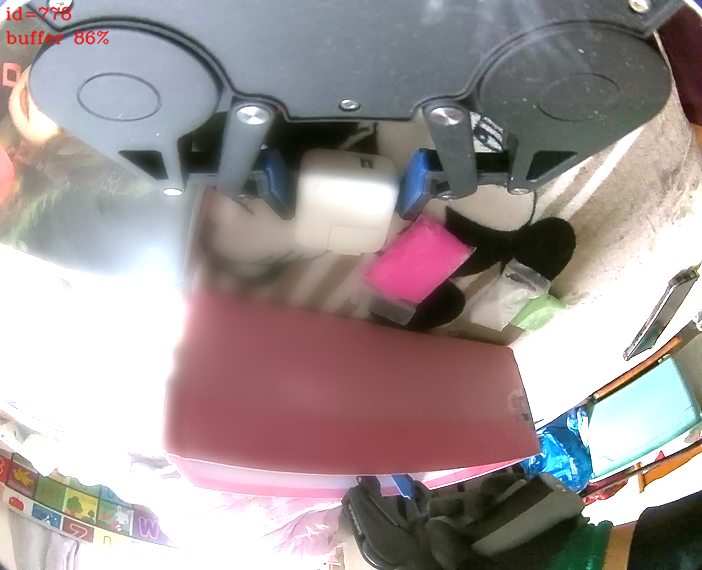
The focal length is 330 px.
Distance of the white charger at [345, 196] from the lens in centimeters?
11.6 centimetres
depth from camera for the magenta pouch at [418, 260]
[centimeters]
18.2 centimetres
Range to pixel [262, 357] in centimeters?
18.4 centimetres
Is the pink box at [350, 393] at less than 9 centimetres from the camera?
no
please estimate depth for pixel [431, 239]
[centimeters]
17.1 centimetres
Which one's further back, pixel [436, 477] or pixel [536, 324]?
pixel [436, 477]
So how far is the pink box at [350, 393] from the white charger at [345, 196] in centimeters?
12.2 centimetres
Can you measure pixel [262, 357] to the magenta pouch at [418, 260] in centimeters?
10.6 centimetres
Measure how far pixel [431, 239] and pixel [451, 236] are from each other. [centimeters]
1.4 centimetres
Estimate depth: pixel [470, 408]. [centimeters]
21.6 centimetres
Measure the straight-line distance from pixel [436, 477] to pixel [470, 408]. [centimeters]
17.9 centimetres
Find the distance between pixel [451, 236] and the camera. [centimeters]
17.5 centimetres
